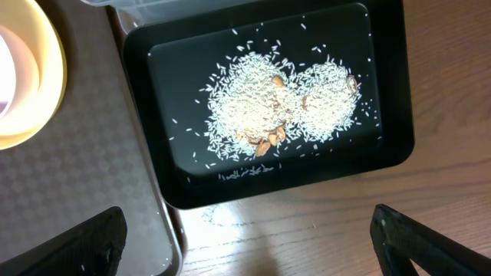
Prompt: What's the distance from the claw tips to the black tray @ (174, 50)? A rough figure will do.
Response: roughly 0.23 m

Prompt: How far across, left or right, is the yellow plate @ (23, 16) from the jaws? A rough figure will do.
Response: From here, 0.23 m left.

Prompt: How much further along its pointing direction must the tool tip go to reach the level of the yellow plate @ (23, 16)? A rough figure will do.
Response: About 0.21 m along the axis.

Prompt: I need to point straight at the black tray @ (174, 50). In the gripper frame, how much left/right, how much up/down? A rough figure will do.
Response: Move the gripper 0.08 m left and 0.04 m up.

